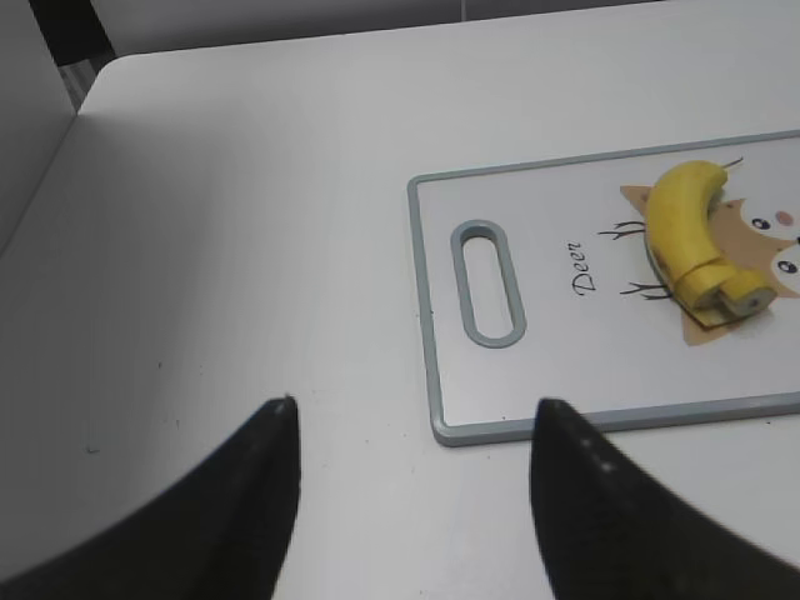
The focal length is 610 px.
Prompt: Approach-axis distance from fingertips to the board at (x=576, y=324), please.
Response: About 10.0 in, forward only.

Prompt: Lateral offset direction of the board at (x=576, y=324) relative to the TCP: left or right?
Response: Easy: right.

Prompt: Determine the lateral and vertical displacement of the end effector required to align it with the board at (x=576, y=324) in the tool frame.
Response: Go 4.2 in to the right and 3.5 in down.

